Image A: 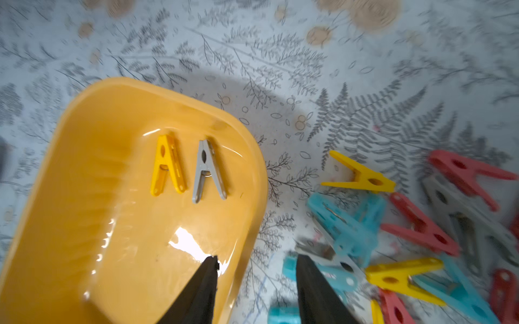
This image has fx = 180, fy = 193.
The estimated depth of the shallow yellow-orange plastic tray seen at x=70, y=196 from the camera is 15.6 cm.
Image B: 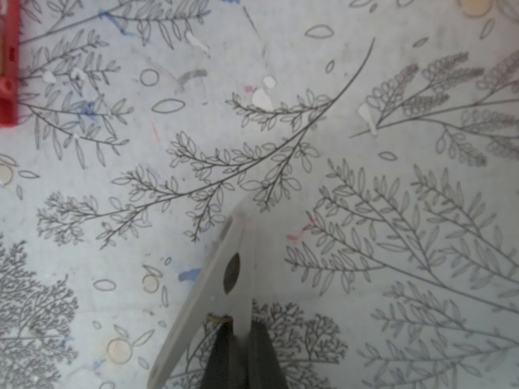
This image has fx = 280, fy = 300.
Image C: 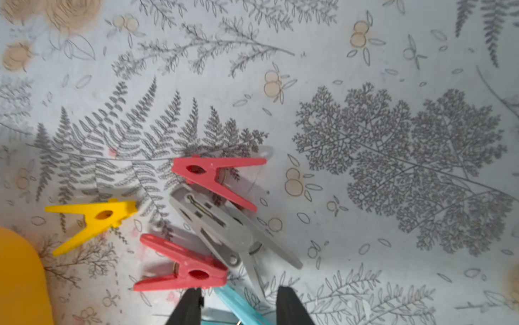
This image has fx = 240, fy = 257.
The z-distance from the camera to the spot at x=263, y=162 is 14.5 cm.
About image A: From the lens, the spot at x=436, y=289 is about 13.8 cm away.
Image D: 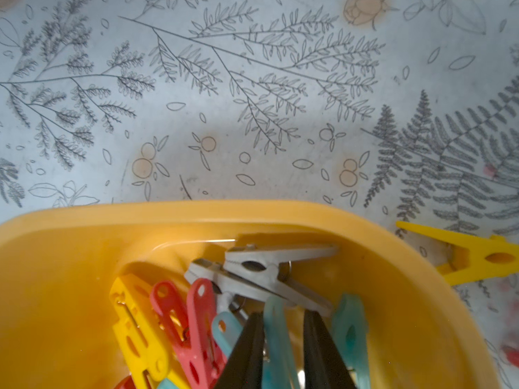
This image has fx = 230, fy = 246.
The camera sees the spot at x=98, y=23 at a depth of 15.5 cm.
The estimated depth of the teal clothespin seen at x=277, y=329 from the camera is 9.3 cm.
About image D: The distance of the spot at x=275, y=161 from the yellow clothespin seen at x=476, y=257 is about 10.1 cm.
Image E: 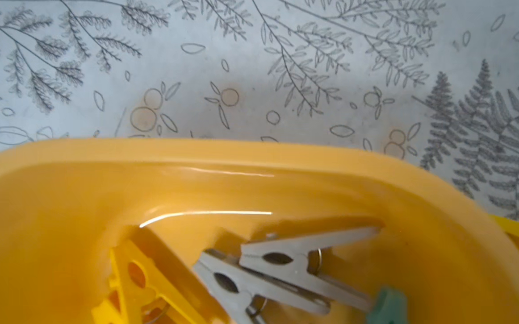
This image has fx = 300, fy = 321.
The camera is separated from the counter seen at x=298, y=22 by 14.3 cm.
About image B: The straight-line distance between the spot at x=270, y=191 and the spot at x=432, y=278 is 6.0 cm.
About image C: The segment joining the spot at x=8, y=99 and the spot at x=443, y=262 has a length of 29.9 cm.
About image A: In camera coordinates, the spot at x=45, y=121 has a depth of 22.2 cm.
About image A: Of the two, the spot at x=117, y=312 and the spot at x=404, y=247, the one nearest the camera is the spot at x=404, y=247.
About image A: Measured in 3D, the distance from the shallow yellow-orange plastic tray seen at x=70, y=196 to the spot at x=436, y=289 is 30.4 cm.
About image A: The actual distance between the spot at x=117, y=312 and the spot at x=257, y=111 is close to 23.6 cm.
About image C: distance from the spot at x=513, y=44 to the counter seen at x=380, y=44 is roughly 7.7 cm
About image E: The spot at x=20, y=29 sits 17.8 cm from the camera.
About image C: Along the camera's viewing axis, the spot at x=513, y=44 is 15.9 cm out.
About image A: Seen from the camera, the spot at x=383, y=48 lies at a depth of 16.9 cm.
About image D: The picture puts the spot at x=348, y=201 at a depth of 11.7 cm.
